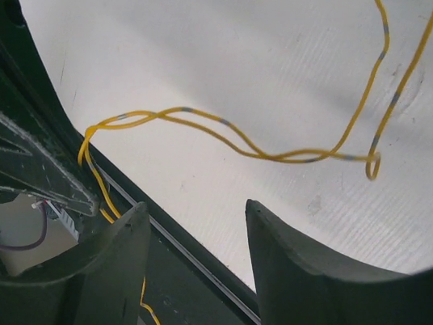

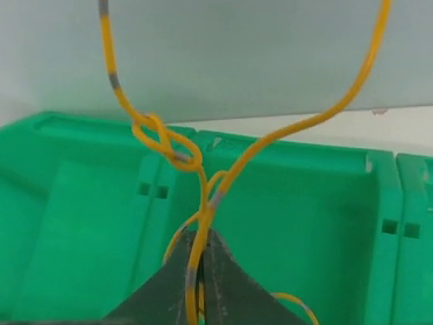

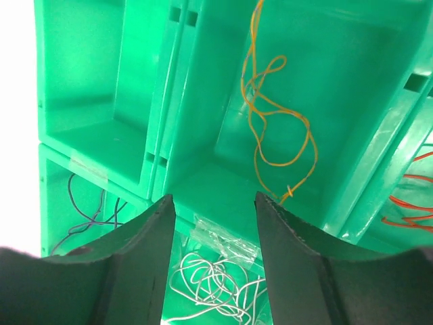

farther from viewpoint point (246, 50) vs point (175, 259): point (175, 259)
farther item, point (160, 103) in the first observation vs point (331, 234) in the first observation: point (160, 103) in the first observation
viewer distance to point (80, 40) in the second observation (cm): 25
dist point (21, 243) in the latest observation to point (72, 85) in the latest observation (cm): 38
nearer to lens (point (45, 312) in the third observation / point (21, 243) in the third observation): point (45, 312) in the third observation
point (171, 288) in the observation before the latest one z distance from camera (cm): 9
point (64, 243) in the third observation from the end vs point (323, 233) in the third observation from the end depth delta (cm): 24
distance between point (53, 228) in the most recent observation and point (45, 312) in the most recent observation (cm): 27
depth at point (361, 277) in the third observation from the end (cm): 6
